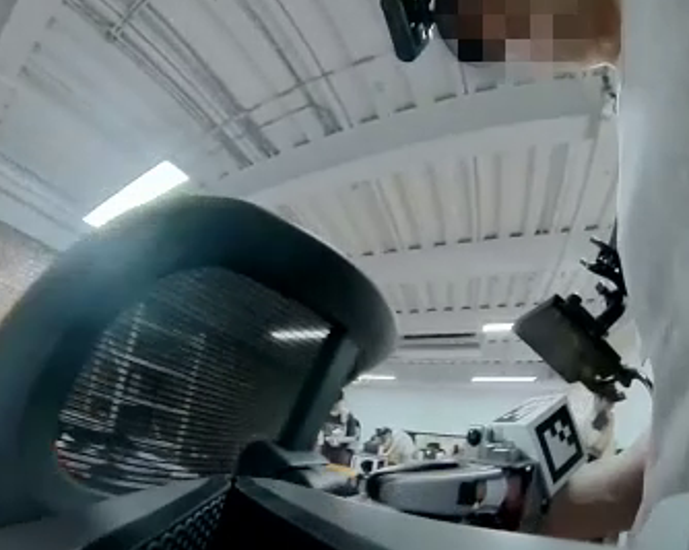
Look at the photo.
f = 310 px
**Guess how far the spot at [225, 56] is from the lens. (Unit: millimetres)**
Around 1674 mm.

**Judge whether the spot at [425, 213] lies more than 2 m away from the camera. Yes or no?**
Yes

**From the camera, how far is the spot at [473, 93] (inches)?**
That's 76.3 in.

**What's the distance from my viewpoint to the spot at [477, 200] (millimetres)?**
I'd say 2828 mm.

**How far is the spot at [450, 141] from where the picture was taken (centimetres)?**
Close to 191.6 cm.

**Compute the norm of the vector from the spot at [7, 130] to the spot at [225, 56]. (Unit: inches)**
Around 84.8 in.

